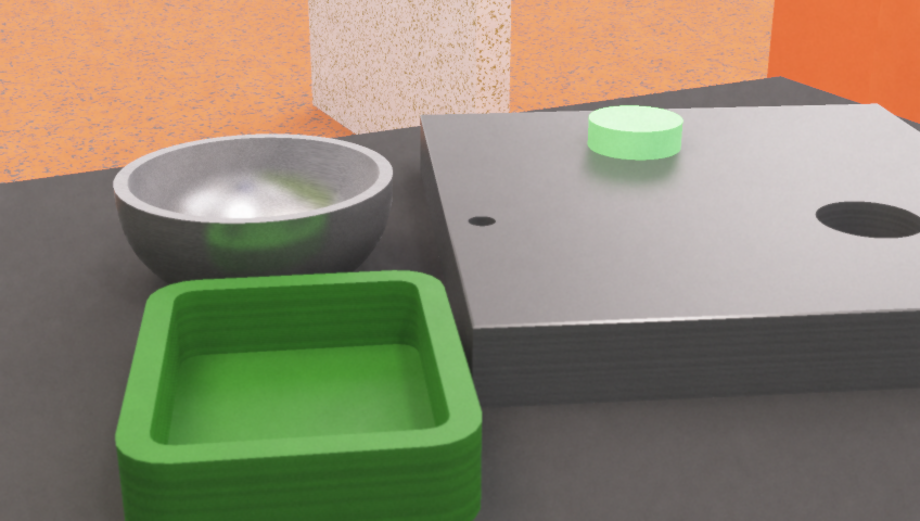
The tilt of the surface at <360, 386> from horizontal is 0 deg.
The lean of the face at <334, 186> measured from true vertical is 17 deg.
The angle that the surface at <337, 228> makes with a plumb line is 4 deg.
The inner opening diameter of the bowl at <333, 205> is 3 inches.
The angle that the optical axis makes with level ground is 23 deg.
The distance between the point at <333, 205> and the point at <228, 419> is 3 inches.
